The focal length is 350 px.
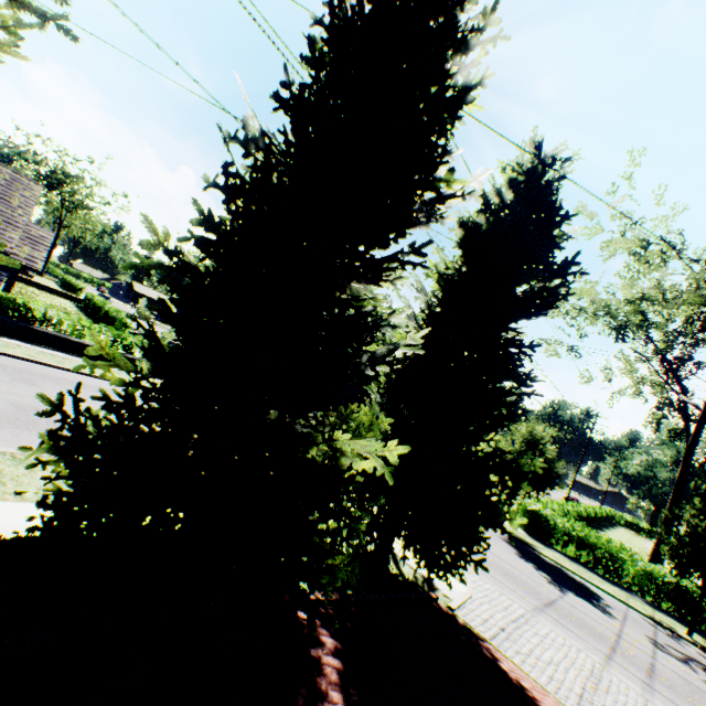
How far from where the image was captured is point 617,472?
79250 mm

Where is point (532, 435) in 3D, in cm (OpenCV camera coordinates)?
(1026, 470, 2020)

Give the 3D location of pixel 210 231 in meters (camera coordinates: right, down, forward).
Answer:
(-1.81, -1.54, 4.47)

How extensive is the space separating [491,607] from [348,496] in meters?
8.47

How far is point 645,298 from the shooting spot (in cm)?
2123

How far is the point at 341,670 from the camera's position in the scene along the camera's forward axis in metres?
4.42

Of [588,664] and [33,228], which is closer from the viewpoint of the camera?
[588,664]

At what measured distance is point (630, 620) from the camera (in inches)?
542

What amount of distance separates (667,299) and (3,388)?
102 ft

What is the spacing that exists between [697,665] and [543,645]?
8448 millimetres

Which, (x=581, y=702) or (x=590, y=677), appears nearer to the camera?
(x=581, y=702)

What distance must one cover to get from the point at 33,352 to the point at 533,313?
63.3 ft

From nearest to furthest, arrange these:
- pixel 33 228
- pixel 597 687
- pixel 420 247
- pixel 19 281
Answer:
pixel 420 247, pixel 597 687, pixel 33 228, pixel 19 281

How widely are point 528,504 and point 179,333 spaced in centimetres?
2370

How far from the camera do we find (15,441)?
803cm

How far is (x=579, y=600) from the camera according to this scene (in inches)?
532

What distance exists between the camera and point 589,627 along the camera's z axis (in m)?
11.4

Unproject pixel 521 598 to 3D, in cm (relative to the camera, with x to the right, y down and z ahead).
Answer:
(538, 785, 1130)

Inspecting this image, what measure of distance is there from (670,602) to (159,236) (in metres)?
25.6

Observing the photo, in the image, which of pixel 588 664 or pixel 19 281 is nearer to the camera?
pixel 588 664

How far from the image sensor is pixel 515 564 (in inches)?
575

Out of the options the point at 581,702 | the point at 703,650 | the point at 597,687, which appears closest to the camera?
the point at 581,702

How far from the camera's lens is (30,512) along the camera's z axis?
5930 mm
